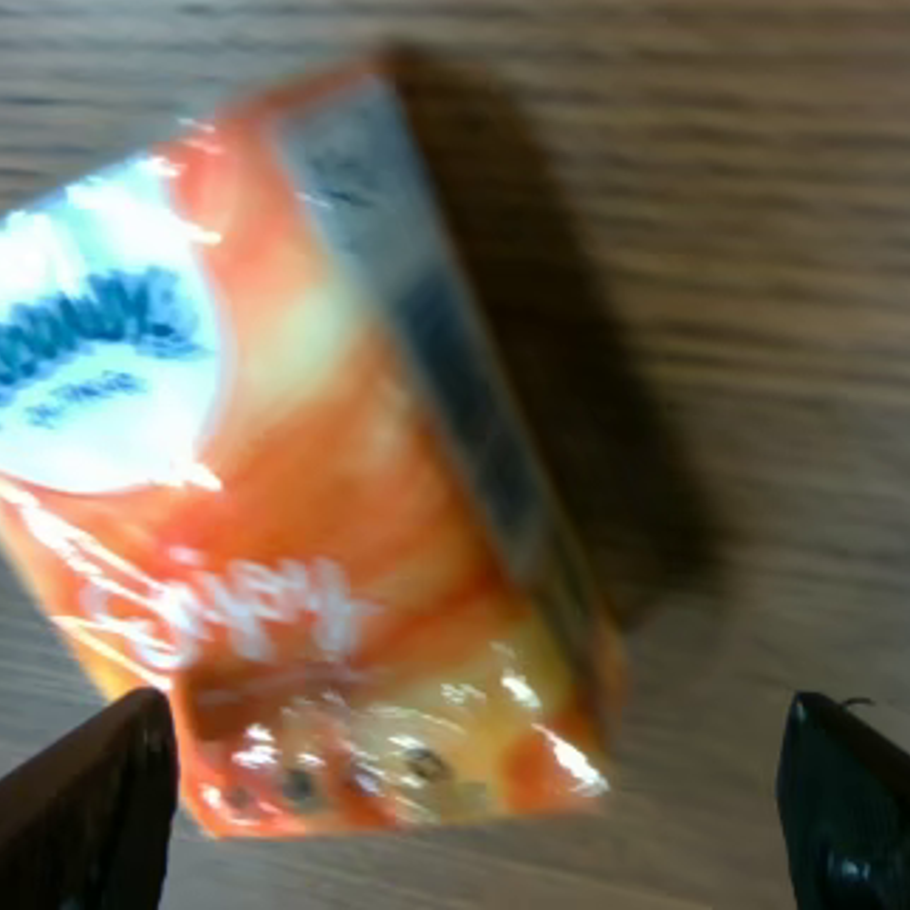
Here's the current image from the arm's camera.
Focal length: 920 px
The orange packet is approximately 5.3 cm in width.
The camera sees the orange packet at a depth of 7.8 cm.
